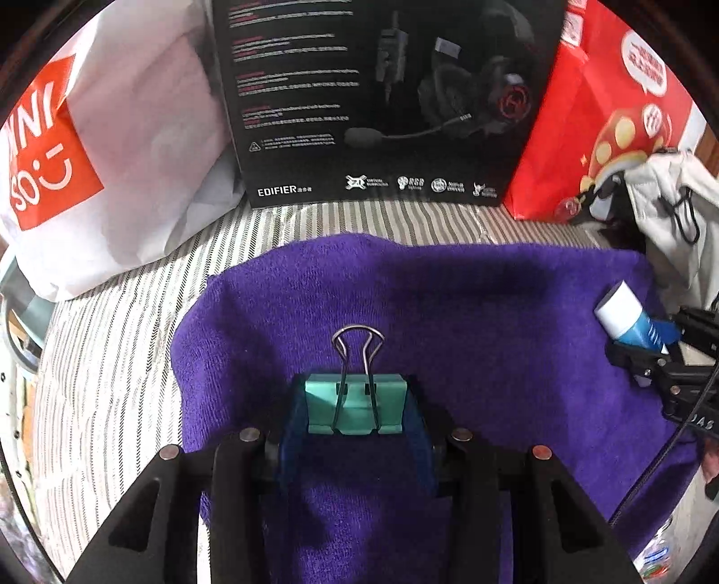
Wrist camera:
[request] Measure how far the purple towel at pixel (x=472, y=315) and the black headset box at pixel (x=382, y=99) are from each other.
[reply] 138 mm
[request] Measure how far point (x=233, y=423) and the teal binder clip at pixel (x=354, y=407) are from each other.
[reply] 49 mm
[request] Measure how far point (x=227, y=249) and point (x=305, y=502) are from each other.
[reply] 162 mm
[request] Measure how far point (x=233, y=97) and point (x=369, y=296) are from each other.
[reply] 143 mm
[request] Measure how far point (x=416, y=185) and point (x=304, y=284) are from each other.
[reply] 124 mm
